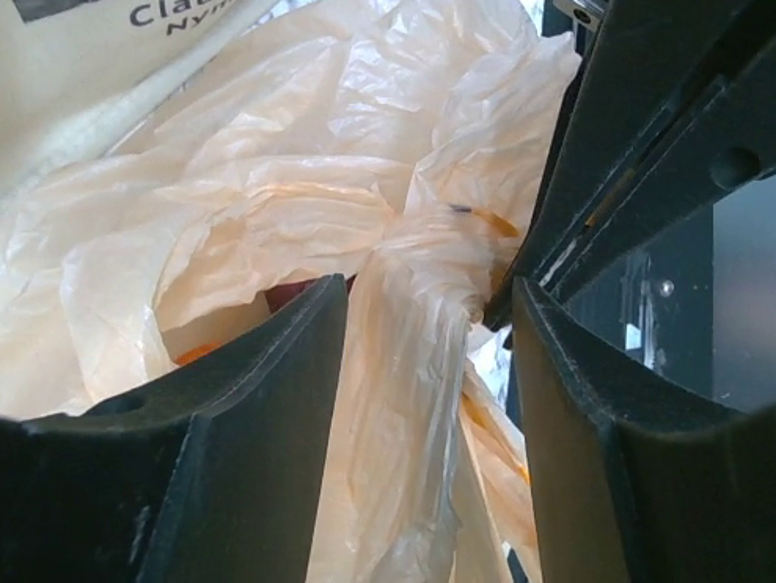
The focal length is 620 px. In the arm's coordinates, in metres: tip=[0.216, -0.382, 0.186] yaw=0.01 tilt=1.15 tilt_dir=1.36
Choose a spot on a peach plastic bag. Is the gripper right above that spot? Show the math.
Peach plastic bag: at (363, 139)
Going straight down, the gripper lands at: (427, 291)
Error right in the picture ≈ 0.010 m (as if seen from straight overhead; perspective puts the point's pixel left of the landing spot)
Error up in the picture ≈ 0.067 m
Picture right, in the arm's axes = (cos(yaw), sin(yaw)) = (cos(0.01), sin(0.01)) = (1.000, 0.010)
Picture up, in the arm's axes = (-sin(yaw), cos(yaw)) = (-0.010, 1.000)
Move = error right × picture right + error up × picture up = 0.010 × (1.000, 0.010) + 0.067 × (-0.010, 1.000) = (0.009, 0.067) m
New position = tip + move = (0.216, -0.382) + (0.009, 0.067) = (0.225, -0.315) m
Distance to move = √(0.009² + 0.067²) = 0.068 m
Lined up (within 0.02 m)? 0.068 ≥ 0.02, so no
